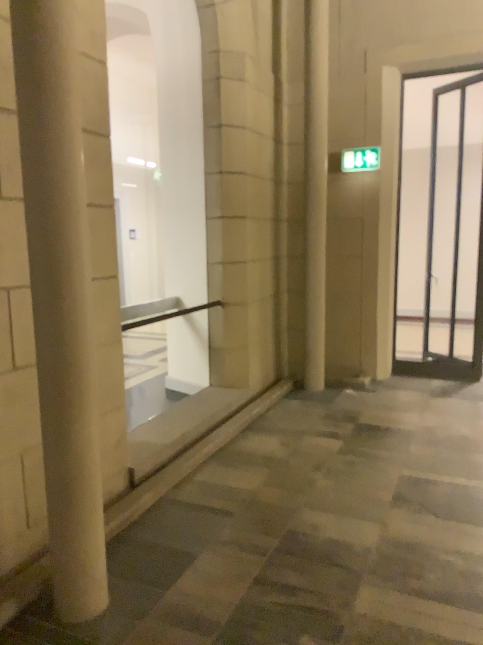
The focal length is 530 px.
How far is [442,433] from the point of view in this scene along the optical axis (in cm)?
400

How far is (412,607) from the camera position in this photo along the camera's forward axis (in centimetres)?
216

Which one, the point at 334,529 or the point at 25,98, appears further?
the point at 334,529

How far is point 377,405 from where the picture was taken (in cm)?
466

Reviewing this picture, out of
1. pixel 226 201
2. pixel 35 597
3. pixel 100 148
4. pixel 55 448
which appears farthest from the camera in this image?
pixel 226 201

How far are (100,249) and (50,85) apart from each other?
124 cm

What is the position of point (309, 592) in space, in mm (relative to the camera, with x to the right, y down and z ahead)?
(295, 1182, 2252)

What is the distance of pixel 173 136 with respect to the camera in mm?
4938

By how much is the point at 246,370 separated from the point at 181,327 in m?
0.74

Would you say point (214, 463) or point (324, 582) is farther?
point (214, 463)

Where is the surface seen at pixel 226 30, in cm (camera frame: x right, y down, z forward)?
(-12, -247, 456)

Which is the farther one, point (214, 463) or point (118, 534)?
point (214, 463)

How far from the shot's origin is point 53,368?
2.01 m

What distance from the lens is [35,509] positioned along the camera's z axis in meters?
2.57

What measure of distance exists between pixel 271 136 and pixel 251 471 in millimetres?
3131

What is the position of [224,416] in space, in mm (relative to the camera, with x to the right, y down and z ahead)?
(-137, 829, 4359)

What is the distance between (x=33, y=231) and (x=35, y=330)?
0.37 metres

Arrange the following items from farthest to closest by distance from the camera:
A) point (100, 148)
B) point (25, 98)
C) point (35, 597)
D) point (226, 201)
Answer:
1. point (226, 201)
2. point (100, 148)
3. point (35, 597)
4. point (25, 98)

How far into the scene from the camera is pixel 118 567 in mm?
2463

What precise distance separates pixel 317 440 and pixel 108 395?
1.62m

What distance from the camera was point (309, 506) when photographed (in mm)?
2977

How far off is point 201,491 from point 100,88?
93.9 inches

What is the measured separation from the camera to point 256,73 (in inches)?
188
